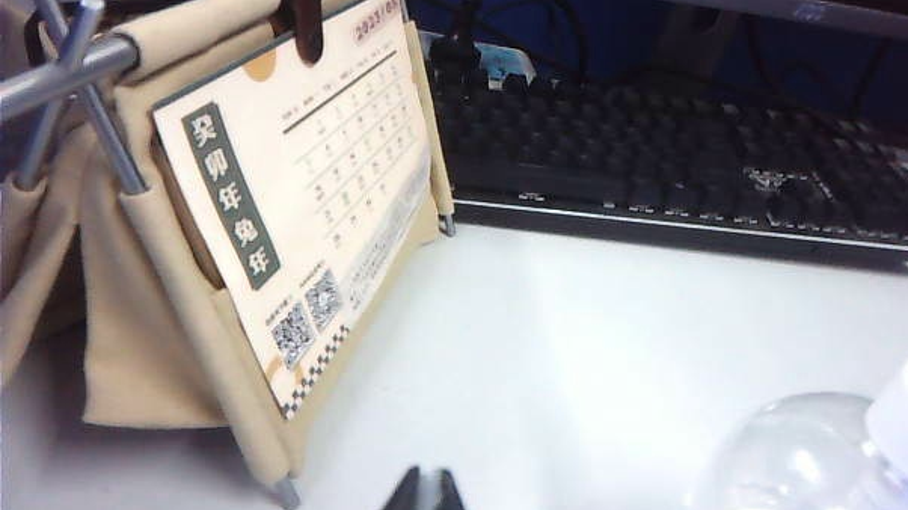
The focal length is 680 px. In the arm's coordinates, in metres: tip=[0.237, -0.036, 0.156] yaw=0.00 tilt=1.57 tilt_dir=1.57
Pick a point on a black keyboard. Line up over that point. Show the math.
Black keyboard: at (628, 165)
Going straight down, the gripper lands: below the image
Gap right in the image ~ 0.112 m
Gap up in the image ~ 0.331 m
Image right, in the arm's axes = (cos(yaw), sin(yaw)) = (cos(0.00), sin(0.00)) = (1.000, 0.000)
Image up, in the arm's axes = (-sin(yaw), cos(yaw)) = (0.000, 1.000)
Move = gap right * image right + gap up * image up = 0.112 * (1.000, 0.000) + 0.331 * (0.000, 1.000) = (0.112, 0.331) m
Target = tip + move = (0.237, -0.036) + (0.112, 0.331) = (0.349, 0.295) m
Distance to move = sqrt(0.112**2 + 0.331**2) = 0.349 m
Lined up before moving (within 0.02 m)? 0.349 >= 0.02, so no
